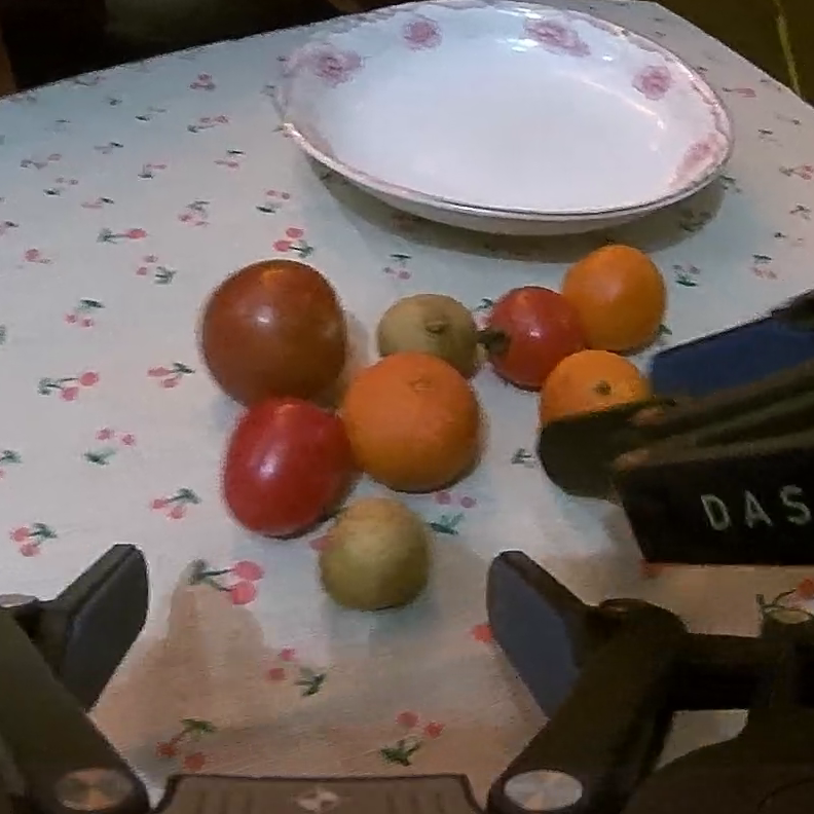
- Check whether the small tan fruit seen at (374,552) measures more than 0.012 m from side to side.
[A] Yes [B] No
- [A] Yes
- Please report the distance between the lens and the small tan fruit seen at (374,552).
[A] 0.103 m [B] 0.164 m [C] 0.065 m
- [B] 0.164 m
